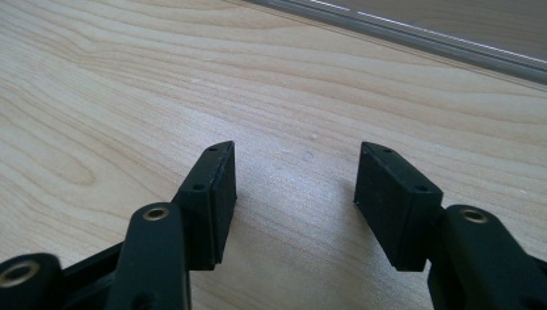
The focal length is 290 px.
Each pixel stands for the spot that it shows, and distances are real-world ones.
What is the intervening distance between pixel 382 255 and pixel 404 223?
0.04 meters

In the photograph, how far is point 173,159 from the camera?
120 millimetres

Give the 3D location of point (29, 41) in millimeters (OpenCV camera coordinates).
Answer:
(-135, -63, 157)

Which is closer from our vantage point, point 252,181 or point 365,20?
point 252,181

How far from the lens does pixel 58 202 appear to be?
11.0 cm

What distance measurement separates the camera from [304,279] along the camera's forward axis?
9.7 cm

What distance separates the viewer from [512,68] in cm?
14.3

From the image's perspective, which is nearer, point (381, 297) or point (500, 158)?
point (381, 297)

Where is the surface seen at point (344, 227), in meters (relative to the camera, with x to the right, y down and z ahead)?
(0.026, 0.027, 0.105)

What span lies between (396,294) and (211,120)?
99 millimetres

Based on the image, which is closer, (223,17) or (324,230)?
(324,230)

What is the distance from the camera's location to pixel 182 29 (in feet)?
0.53

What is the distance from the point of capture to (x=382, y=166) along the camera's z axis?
0.08 meters

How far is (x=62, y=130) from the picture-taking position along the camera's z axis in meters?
0.13

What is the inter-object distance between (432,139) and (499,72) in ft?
0.20

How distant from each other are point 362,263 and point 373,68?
0.10 meters

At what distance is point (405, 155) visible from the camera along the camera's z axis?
0.396 ft

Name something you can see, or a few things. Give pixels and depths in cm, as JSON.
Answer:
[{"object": "bare wooden table", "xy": [127, 96], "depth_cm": 13.7}]
